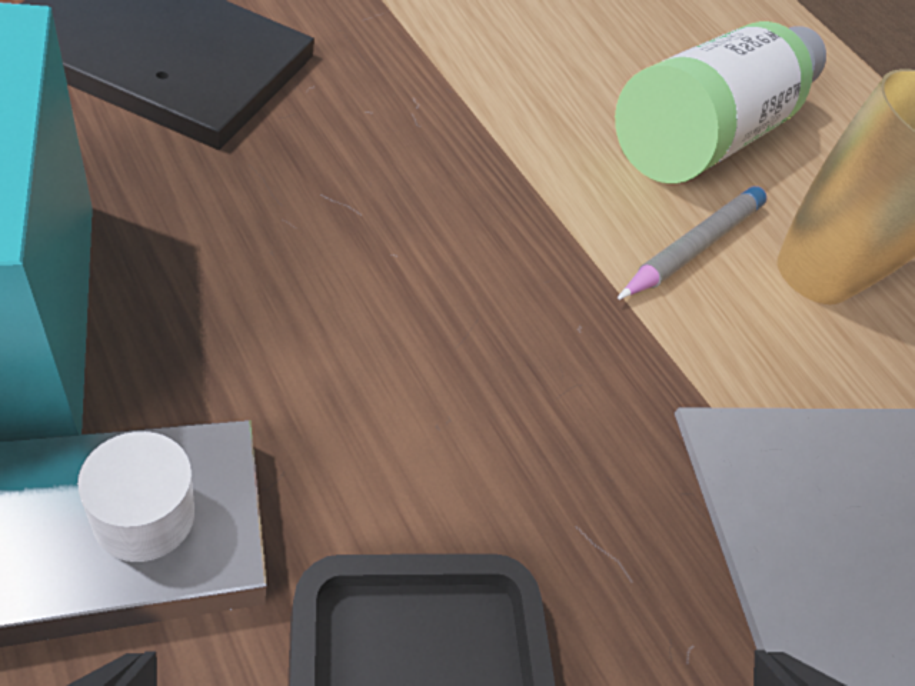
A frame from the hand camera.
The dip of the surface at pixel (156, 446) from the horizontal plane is 0°.
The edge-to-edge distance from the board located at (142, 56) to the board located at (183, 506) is 12.4 centimetres.
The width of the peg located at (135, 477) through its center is 2.2 centimetres.
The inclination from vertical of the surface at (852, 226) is 7°.
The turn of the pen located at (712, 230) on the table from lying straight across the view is 44°.
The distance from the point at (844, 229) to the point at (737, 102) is 6.9 centimetres.
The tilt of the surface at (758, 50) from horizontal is 7°.
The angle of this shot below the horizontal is 51°.
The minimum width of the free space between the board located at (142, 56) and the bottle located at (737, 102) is 13.2 centimetres.
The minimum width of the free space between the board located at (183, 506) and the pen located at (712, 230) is 14.0 centimetres.
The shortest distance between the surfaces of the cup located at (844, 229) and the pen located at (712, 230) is 1.7 centimetres.
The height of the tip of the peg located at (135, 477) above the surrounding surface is 2.0 centimetres.
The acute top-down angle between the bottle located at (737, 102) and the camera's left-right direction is 43°.
